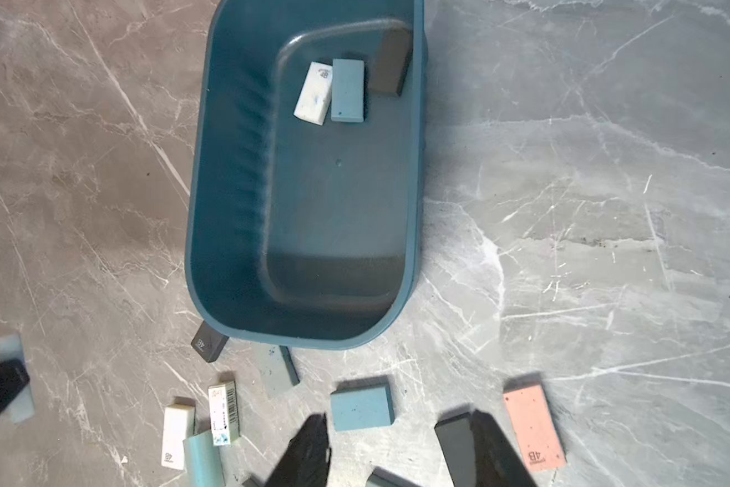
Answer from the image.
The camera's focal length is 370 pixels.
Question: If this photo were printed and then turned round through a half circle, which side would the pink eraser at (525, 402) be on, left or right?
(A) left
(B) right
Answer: (A)

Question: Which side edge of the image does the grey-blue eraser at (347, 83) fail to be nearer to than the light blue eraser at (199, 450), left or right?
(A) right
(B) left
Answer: (B)

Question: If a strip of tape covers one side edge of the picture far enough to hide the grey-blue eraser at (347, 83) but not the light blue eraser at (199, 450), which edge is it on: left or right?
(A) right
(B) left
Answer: (A)

